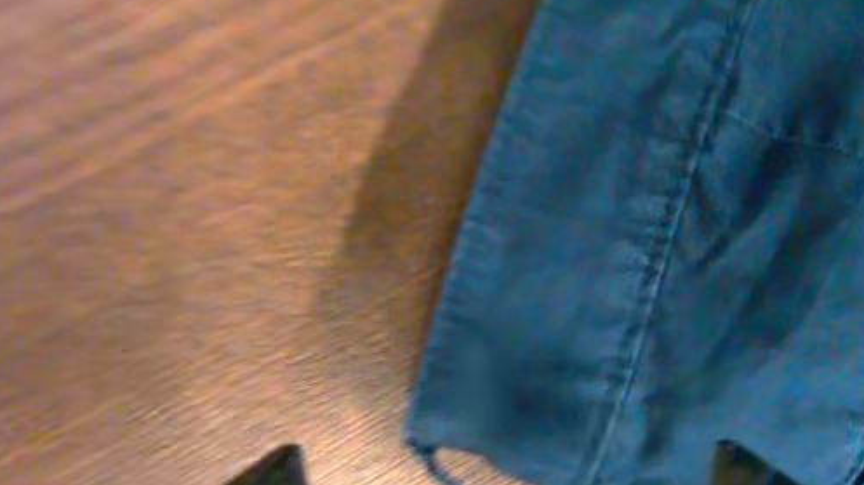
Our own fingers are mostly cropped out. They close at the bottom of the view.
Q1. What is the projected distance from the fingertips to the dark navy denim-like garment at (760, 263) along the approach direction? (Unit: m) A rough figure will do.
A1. 0.06

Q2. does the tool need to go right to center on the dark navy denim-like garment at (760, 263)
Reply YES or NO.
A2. YES

